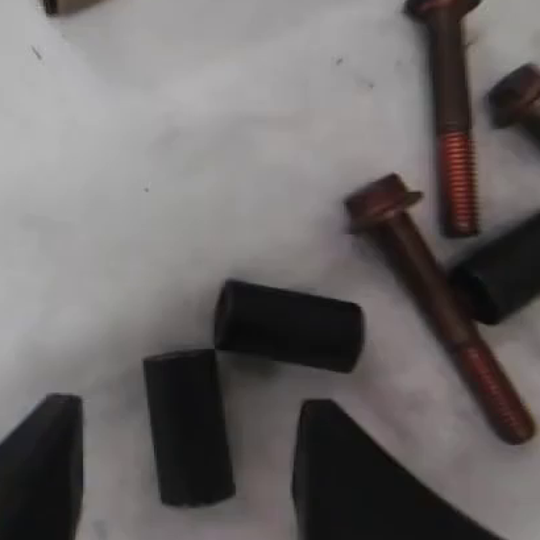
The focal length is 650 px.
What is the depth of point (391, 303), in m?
0.17
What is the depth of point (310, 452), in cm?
11.2
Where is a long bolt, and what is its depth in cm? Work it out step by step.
Pixel: (440, 303)
Endpoints: (367, 186), (535, 425)
Apparent size = √((535 - 367)² + (425 - 186)²) = 292 px
True size ≈ 7.3 cm
Depth = focal length × true size / apparent size = 650 × 7.3 / 292 = 16.2 cm
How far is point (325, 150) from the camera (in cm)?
17.6
